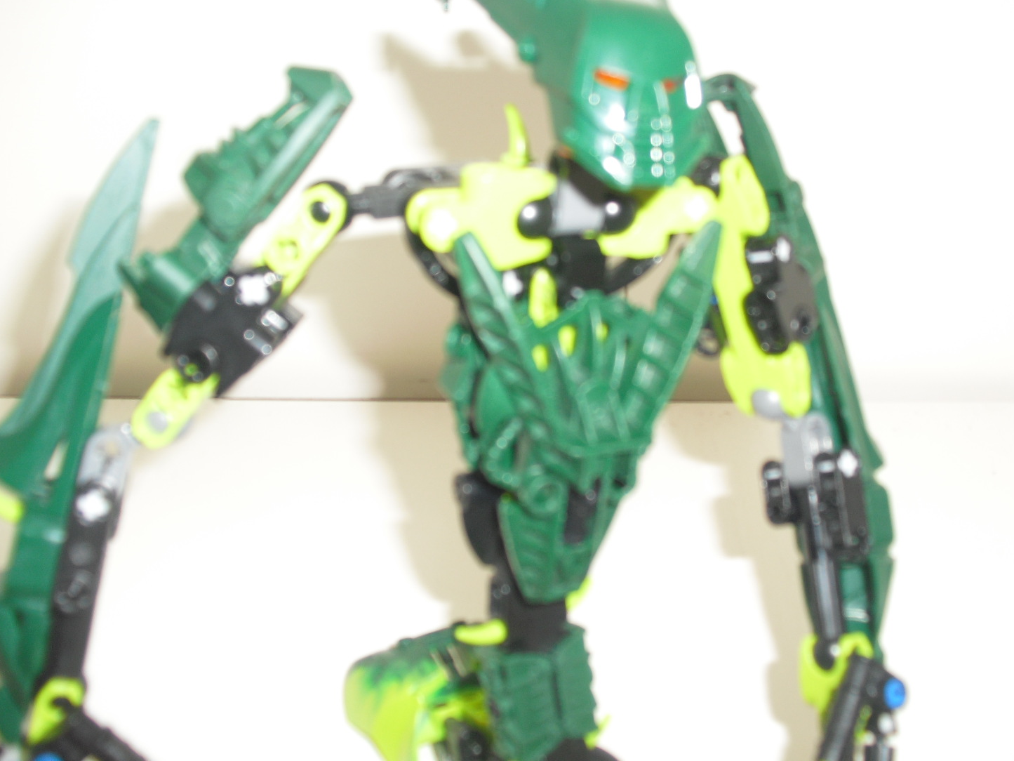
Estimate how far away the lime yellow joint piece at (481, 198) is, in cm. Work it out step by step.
Opposite edges: (409, 228), (521, 119)
Actual size ≈ 4.0 cm
Size in pixels = sqrt((521 - 409)^2 + (228 - 119)^2) = 156 px
Focal length ≈ 1170 px
Depth = focal length * actual size / size in pixels = 1170 * 4.0 / 156 = 30.0 cm
